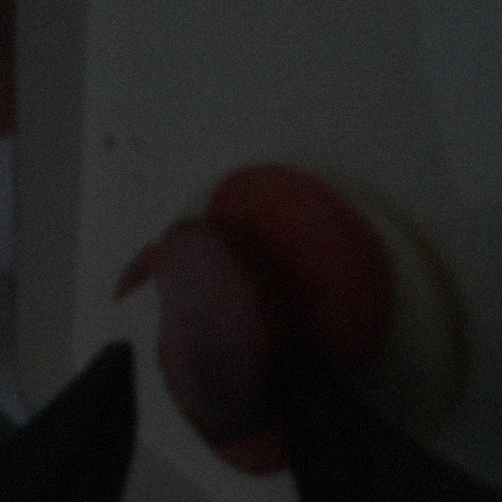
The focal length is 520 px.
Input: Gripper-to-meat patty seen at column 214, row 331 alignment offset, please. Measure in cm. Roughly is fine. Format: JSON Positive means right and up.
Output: {"right_cm": 0, "up_cm": 1}
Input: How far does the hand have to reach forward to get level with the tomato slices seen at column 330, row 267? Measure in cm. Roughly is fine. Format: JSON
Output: {"answer_cm": 1}
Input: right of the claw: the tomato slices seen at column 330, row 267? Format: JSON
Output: {"answer": true}
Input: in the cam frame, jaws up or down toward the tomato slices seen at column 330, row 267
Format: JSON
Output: {"answer": "up"}
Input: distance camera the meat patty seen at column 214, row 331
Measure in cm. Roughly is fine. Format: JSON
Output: {"answer_cm": 12}
